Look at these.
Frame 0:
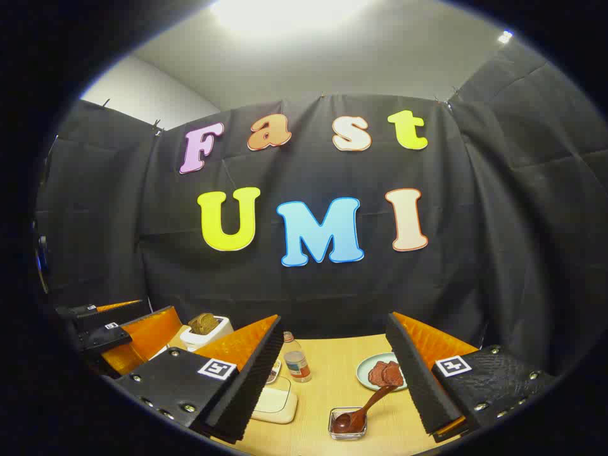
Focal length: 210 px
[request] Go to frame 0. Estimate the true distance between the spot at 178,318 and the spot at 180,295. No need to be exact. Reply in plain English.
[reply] The distance is about 14cm.
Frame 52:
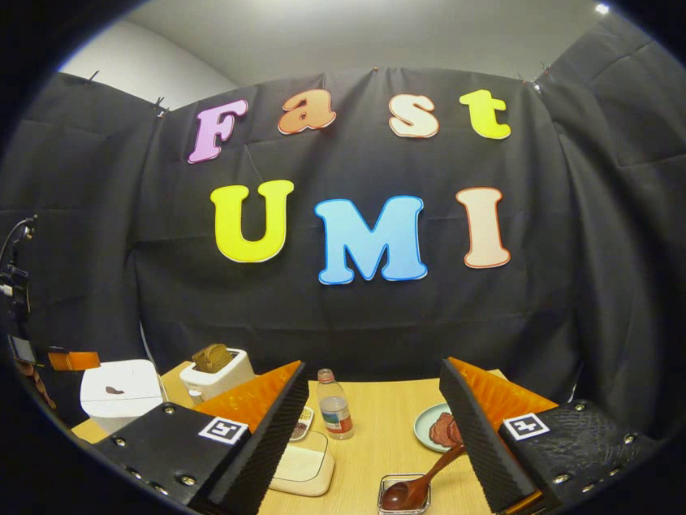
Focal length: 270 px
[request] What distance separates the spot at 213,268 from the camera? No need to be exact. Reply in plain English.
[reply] The depth is 85cm.
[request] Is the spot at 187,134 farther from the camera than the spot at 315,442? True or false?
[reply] true
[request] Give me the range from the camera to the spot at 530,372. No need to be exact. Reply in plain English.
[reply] The camera is 67cm from the spot at 530,372.
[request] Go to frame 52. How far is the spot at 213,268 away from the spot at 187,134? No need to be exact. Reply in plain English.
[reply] Estimated: 66cm.
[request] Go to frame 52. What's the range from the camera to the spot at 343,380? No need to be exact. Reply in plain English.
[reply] I'd say 79cm.
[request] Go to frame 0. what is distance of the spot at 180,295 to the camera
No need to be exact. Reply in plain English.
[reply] Roughly 85cm.
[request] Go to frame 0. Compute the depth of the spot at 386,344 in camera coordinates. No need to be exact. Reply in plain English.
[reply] Maybe 56cm.
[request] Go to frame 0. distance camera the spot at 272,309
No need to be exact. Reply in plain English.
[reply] 81cm or so.
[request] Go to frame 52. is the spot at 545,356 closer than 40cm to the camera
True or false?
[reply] false
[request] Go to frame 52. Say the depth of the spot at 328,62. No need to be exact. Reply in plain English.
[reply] Close to 139cm.
